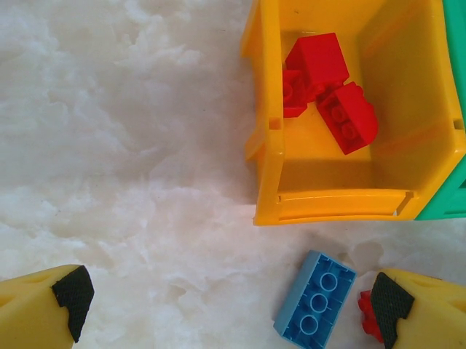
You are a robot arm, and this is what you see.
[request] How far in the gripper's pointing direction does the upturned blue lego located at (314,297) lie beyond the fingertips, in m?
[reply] The upturned blue lego located at (314,297): 0.076 m.
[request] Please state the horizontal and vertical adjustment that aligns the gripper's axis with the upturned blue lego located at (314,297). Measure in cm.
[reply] It's 6.0 cm to the right and 9.4 cm down in the gripper's frame.
